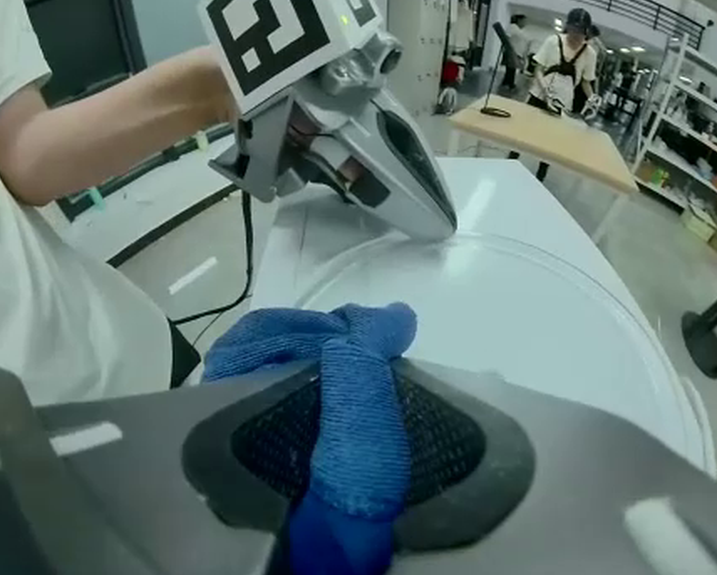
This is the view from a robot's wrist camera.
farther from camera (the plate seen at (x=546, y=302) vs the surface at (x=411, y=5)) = the surface at (x=411, y=5)
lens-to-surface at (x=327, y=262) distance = 172 millimetres
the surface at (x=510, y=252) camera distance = 177 millimetres
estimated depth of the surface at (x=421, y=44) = 1896 millimetres
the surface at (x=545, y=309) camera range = 151 millimetres
